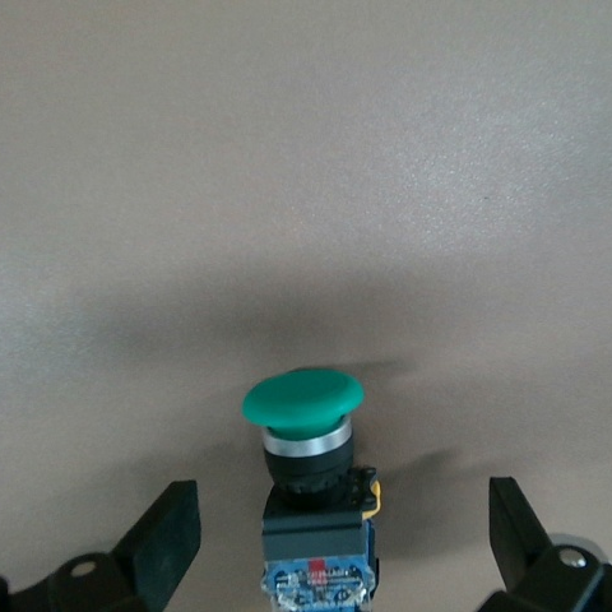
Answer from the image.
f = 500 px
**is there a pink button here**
no

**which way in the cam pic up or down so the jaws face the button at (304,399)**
up

